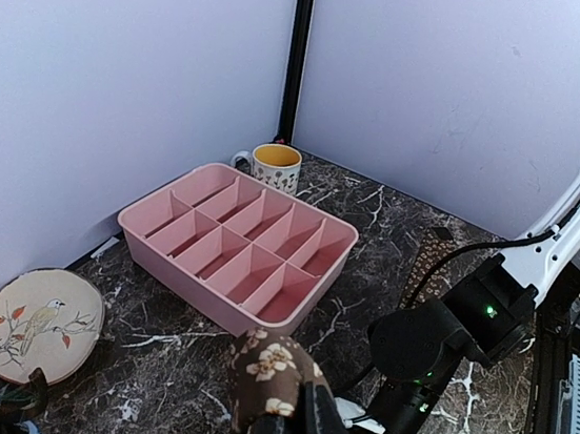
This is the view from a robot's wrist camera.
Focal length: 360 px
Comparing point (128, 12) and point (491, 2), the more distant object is point (491, 2).
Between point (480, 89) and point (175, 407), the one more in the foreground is point (175, 407).
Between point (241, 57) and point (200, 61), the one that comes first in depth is point (200, 61).
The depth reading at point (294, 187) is 65.0 centimetres.
